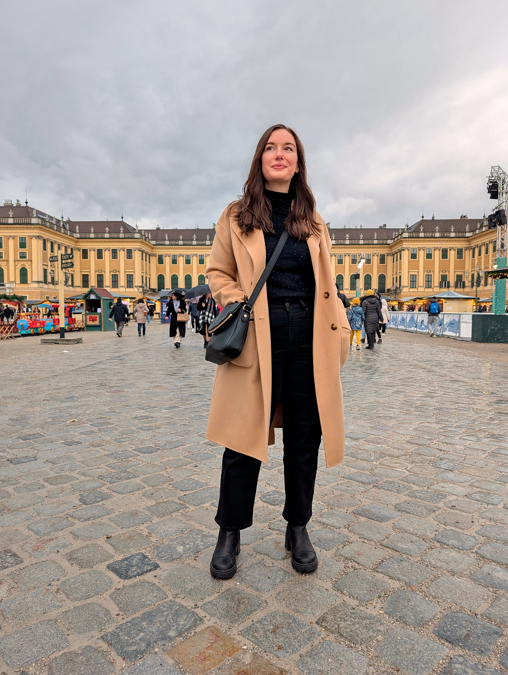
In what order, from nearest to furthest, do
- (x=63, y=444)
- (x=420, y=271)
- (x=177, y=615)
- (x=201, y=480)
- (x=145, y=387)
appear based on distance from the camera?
(x=177, y=615) → (x=201, y=480) → (x=63, y=444) → (x=145, y=387) → (x=420, y=271)

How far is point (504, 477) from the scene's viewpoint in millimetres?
3336

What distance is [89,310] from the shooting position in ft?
87.2

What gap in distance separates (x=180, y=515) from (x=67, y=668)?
118 centimetres

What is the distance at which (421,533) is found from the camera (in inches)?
98.3

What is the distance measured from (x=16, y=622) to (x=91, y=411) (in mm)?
3925

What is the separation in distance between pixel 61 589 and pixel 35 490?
1.27 meters

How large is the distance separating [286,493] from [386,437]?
8.16 feet

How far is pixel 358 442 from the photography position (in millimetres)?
4219

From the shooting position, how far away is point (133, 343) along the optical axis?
1661cm

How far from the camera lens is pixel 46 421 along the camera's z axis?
5.02 metres

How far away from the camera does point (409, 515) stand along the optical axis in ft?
8.94

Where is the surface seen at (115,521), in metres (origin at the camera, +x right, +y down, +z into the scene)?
(-0.79, 1.05, 2.61)

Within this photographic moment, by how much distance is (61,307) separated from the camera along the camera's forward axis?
18.0 meters

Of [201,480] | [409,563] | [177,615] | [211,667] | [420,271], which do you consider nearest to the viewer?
[211,667]

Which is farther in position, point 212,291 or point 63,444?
point 63,444

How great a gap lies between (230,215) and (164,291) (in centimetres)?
5305

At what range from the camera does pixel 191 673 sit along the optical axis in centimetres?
150

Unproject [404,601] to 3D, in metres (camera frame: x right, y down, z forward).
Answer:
(0.62, 1.09, 1.90)

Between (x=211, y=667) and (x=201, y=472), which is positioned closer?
(x=211, y=667)

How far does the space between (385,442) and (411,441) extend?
0.25 metres

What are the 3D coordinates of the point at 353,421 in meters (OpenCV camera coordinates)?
(1.10, 0.92, 5.05)
